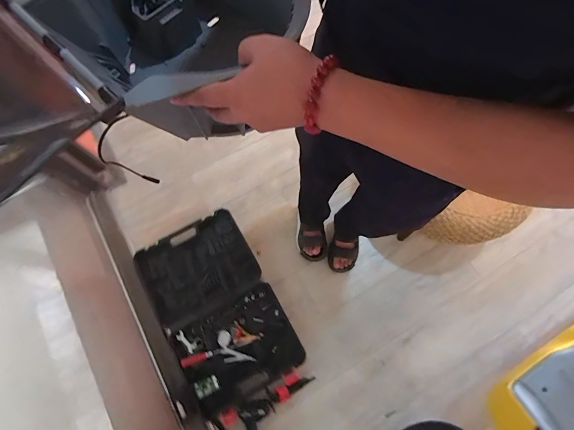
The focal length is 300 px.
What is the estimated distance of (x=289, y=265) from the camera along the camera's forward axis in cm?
121.4

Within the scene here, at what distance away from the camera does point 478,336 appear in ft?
3.658

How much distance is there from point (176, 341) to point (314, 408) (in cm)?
52.8

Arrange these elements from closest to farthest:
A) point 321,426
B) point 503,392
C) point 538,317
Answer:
1. point 503,392
2. point 321,426
3. point 538,317

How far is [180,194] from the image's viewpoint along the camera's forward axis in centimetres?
130.0

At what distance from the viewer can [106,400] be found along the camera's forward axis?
0.970m

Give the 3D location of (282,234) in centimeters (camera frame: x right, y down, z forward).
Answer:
(-2.0, 8.0, 125.3)

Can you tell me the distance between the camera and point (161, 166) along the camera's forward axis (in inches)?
52.86

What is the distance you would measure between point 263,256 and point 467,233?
72.0cm

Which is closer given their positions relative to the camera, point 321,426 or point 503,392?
point 503,392

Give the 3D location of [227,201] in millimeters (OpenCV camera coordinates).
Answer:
(-252, -59, 1292)

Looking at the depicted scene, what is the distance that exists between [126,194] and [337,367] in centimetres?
107.0

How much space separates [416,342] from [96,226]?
1.288 meters

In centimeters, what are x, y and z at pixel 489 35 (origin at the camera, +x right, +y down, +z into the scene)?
(23.0, -20.4, 34.4)

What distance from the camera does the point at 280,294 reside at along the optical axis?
117.1 cm

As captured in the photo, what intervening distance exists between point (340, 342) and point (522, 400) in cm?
53.7

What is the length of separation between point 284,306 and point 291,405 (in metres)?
0.323

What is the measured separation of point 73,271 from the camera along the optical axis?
109.3 cm

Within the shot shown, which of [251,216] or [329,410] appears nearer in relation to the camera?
[329,410]

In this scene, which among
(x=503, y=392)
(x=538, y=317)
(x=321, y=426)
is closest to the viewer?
(x=503, y=392)

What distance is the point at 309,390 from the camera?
1.049m

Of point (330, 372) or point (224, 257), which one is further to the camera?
point (224, 257)

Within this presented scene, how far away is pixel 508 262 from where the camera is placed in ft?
3.979
